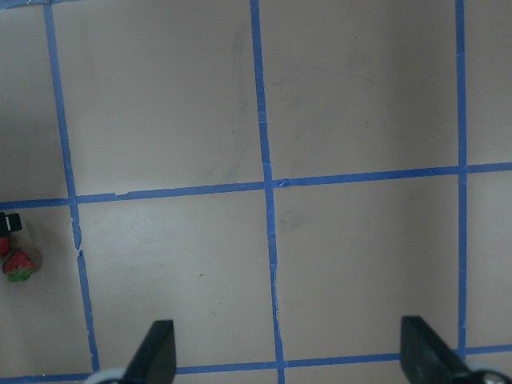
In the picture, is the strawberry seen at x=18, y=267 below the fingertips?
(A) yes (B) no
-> B
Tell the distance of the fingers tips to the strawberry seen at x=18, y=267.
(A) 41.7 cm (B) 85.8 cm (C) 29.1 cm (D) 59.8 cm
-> A
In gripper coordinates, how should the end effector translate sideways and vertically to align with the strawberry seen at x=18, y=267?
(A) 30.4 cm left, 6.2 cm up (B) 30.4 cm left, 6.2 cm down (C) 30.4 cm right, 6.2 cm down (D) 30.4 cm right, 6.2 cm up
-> B
